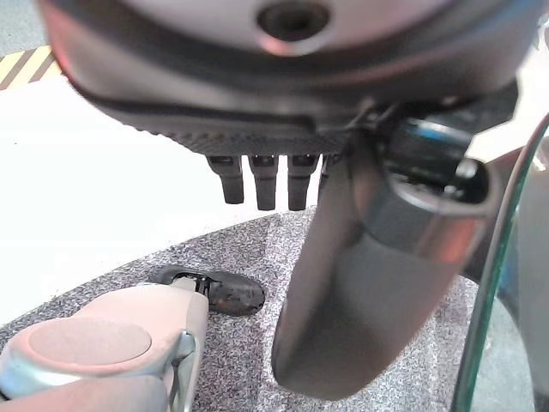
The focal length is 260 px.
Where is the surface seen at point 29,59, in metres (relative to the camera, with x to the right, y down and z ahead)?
(-0.506, -0.311, 0.493)

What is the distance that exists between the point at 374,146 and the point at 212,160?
0.326ft

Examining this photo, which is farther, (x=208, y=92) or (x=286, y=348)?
(x=286, y=348)

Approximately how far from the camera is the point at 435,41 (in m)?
0.042

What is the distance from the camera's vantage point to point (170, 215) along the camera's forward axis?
47.2 centimetres

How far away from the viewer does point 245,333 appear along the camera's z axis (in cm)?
45.0

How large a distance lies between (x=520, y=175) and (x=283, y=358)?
0.233m

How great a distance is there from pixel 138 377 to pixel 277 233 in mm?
369

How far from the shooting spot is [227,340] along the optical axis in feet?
1.450

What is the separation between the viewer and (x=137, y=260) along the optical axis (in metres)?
0.447

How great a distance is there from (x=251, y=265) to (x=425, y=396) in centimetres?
41.4

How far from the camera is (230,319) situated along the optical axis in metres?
0.451

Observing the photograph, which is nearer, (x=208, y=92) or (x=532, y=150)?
(x=208, y=92)

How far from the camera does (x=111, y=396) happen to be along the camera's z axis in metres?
0.127

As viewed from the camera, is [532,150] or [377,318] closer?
[377,318]

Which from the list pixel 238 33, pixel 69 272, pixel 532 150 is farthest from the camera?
pixel 69 272

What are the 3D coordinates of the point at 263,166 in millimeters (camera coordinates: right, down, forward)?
(-13, -29, 145)

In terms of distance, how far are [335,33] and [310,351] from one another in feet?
0.250

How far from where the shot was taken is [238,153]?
0.090 meters

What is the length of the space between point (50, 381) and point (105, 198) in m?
0.408

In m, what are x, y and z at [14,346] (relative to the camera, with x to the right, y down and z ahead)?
(-0.144, 0.068, 0.133)

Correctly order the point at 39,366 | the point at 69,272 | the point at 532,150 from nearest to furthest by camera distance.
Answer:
the point at 39,366 < the point at 532,150 < the point at 69,272

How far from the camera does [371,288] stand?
0.185 feet
